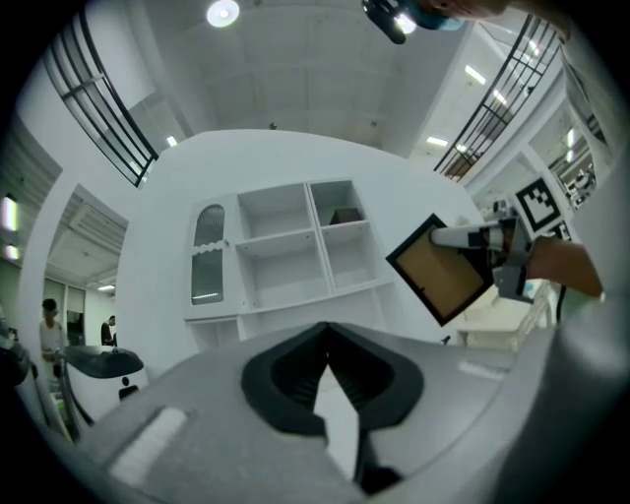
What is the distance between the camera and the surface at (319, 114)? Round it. I'd estimate 3.22 meters.
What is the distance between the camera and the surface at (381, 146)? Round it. I'd estimate 4.43 meters.
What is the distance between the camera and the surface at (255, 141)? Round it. I'd estimate 1.39 meters.
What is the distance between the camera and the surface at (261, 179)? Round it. I'd estimate 1.14 meters.
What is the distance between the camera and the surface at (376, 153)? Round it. I'd estimate 1.41 meters.
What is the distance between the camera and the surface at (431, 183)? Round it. I'd estimate 1.31 meters.
